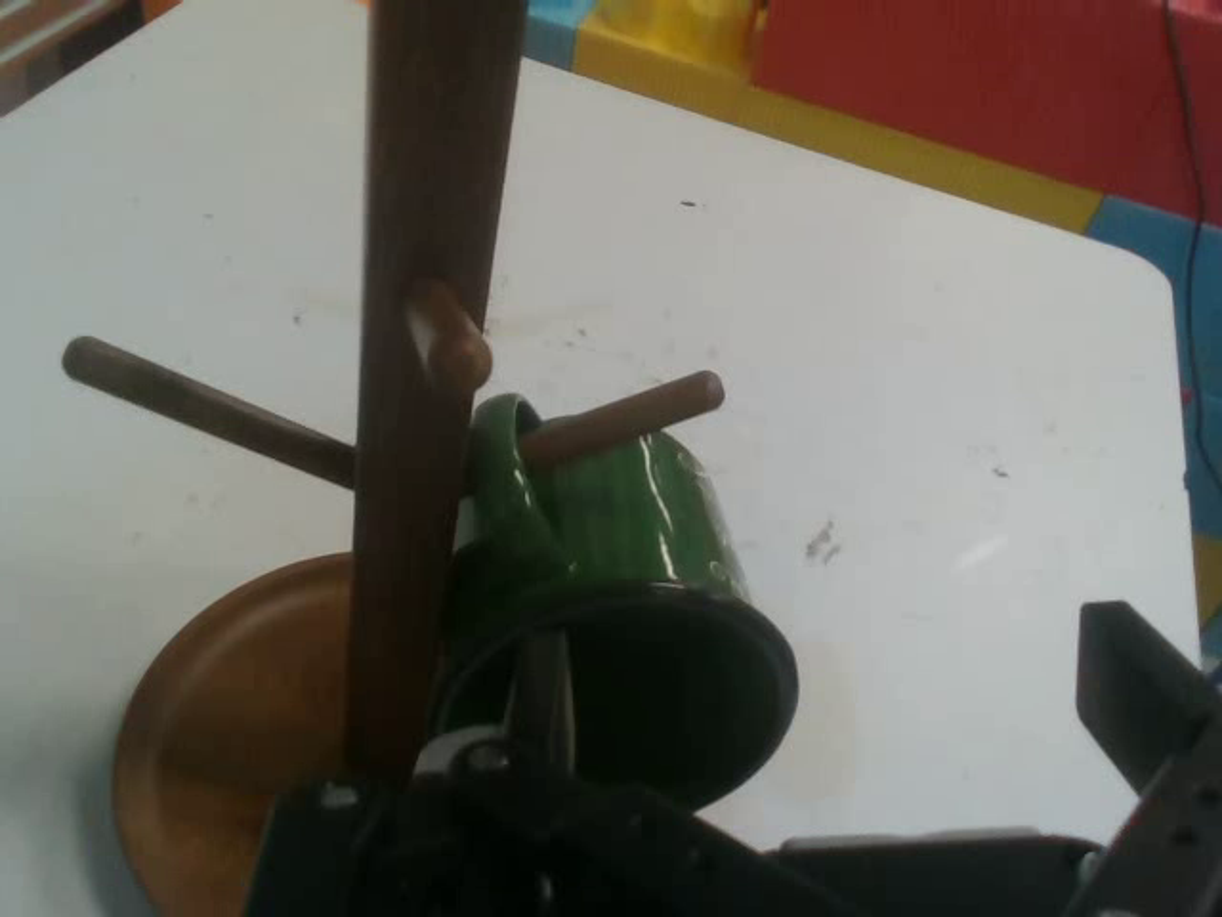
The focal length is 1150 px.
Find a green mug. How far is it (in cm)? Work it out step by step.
Location: (604, 545)
Edge pixels: (456, 563), (789, 648)
Size in the image = sqrt((789 - 456)^2 + (648 - 563)^2) = 344 px
Real size ≈ 8.2 cm
Distance from the camera = focal length * real size / size in the image = 1150 * 8.2 / 344 = 27.4 cm
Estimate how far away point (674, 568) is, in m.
0.27
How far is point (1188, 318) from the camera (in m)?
0.96
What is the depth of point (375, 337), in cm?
22.3
